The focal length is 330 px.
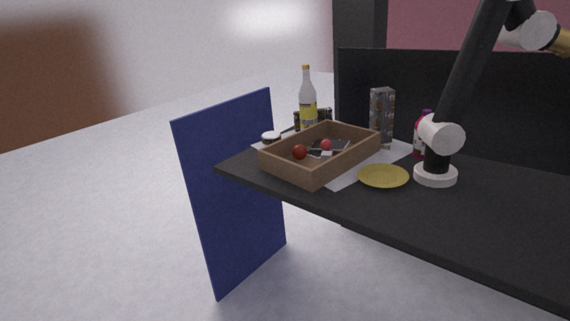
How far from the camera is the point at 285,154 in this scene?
4.104 feet

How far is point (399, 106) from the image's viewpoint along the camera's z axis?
161.8 centimetres

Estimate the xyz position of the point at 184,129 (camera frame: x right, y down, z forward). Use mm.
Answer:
(-413, -127, 1349)

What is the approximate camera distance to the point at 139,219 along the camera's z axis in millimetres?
2518

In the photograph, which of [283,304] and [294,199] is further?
[283,304]

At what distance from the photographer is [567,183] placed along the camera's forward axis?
946mm

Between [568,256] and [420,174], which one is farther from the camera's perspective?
[420,174]

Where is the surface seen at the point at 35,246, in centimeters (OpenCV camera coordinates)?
(-177.5, 61.3, 232.7)

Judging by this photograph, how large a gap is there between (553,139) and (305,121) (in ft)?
3.157

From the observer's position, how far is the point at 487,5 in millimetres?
793

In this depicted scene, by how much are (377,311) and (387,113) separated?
3.287 feet

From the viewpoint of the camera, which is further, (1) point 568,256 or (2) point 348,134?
(2) point 348,134

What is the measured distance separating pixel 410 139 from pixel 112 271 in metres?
1.921

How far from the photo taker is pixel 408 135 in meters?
1.647

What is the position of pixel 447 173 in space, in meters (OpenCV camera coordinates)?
(0.489, 0.039, 0.984)

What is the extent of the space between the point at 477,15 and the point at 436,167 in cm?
41.6

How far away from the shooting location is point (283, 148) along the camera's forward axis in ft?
4.041

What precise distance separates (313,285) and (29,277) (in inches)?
70.09

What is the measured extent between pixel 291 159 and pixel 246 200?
23.37 inches

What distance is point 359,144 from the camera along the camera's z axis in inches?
44.36

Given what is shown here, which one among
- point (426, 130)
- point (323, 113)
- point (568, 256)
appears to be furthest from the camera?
point (323, 113)

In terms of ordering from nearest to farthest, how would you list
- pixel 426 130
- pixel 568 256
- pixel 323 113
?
pixel 568 256, pixel 426 130, pixel 323 113

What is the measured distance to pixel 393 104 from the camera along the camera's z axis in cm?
122.1
